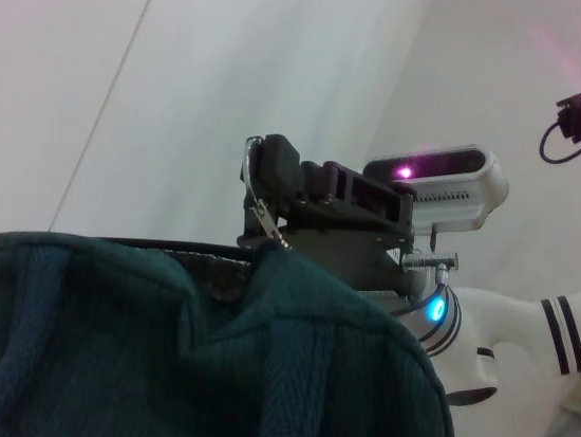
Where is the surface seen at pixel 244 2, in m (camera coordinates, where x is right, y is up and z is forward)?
(-0.058, 0.273, 0.824)

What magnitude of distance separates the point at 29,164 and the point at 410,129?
1206 mm

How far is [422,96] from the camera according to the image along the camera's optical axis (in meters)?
1.66

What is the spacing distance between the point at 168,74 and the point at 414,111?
1.03 metres

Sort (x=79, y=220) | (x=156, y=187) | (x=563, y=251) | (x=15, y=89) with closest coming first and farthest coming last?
1. (x=15, y=89)
2. (x=79, y=220)
3. (x=156, y=187)
4. (x=563, y=251)

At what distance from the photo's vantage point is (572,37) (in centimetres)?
159.5

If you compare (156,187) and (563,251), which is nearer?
(156,187)

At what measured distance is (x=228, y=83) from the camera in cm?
86.3

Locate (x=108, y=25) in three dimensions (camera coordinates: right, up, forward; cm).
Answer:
(-17.3, 18.3, 61.6)

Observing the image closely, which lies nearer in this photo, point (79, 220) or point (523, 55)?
point (79, 220)

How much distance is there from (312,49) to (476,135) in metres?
0.69

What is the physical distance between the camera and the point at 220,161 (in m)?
0.93

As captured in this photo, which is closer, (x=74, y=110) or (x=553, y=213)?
(x=74, y=110)

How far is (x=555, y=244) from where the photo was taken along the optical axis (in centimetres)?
154.2

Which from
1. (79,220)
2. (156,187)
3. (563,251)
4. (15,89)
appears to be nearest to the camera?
(15,89)

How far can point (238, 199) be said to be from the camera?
103.4 centimetres

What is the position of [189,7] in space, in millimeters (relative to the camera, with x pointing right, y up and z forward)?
(-112, 234, 723)

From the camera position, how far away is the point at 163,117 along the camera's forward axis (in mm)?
755

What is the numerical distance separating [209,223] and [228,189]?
0.198 ft

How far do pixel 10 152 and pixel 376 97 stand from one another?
111.1cm

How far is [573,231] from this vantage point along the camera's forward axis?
153.7 cm

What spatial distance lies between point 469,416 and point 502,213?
48.6 cm

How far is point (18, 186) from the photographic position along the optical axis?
586 mm
